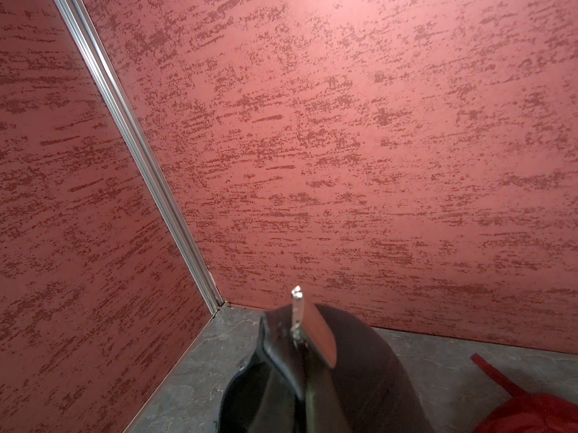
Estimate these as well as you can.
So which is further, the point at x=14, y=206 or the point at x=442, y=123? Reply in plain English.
Of the pair the point at x=14, y=206 and the point at x=442, y=123, the one farther out is the point at x=14, y=206.
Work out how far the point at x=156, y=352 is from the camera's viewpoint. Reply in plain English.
The estimated depth of the point at x=156, y=352 from the camera is 25.5 inches.
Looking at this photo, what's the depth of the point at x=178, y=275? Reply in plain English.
The point at x=178, y=275 sits 27.9 inches from the camera.
